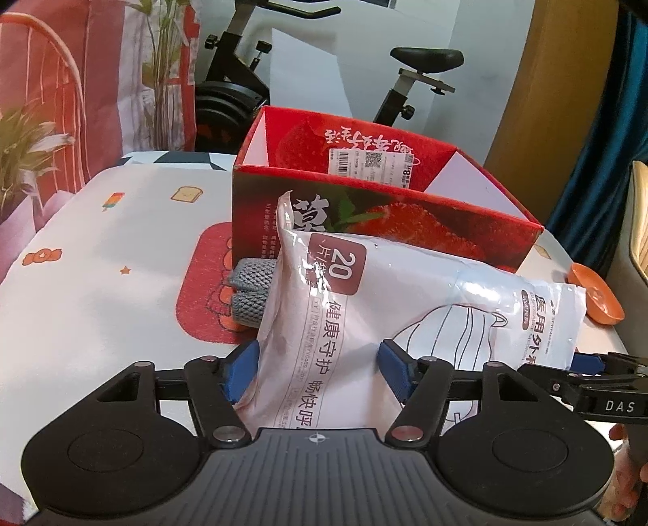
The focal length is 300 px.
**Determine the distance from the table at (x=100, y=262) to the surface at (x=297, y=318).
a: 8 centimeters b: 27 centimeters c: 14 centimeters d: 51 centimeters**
b

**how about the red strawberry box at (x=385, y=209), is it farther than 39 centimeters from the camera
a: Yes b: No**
b

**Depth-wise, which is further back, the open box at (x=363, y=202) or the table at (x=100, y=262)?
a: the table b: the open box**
a

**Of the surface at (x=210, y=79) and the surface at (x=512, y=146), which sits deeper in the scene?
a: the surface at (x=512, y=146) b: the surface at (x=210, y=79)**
b

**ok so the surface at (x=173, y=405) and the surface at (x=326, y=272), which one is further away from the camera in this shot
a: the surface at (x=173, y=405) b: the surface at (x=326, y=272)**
a

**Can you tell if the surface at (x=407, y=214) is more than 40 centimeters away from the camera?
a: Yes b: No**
b

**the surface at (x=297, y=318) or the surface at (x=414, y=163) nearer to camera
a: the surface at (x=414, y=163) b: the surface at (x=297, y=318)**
b

